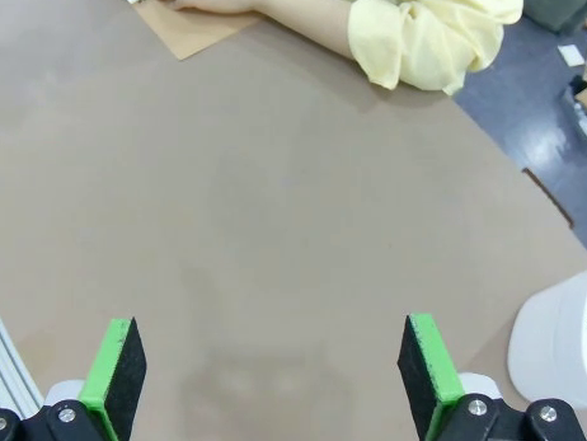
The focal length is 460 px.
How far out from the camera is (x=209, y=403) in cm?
41.8

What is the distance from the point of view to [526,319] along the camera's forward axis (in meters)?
0.44

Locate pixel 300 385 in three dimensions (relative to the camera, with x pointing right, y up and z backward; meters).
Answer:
(0.007, -0.161, -0.432)

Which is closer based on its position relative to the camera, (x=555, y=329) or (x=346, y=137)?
(x=555, y=329)

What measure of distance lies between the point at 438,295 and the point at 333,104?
0.25 metres

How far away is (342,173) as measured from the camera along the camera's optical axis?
51.3 centimetres

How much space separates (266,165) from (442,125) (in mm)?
228

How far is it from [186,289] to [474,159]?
1.209 ft

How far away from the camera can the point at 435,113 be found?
0.55m

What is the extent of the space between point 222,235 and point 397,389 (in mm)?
238

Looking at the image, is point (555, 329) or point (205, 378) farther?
point (205, 378)

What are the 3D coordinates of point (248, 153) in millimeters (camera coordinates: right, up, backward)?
(-50, 75, -512)

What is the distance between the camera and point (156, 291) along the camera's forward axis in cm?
45.1

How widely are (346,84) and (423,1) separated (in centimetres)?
14.4

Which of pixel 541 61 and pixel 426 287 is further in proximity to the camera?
pixel 541 61

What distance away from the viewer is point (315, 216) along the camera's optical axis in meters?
0.49

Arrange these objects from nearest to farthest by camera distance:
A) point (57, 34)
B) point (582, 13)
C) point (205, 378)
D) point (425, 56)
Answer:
point (205, 378) < point (425, 56) < point (57, 34) < point (582, 13)

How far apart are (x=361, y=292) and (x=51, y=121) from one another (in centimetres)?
41.9

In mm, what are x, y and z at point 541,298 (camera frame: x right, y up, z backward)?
(263, -84, -438)

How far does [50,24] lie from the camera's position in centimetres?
56.2

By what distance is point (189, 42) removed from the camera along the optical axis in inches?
22.12

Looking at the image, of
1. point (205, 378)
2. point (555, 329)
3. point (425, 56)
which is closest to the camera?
point (555, 329)

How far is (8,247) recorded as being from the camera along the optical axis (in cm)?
45.1
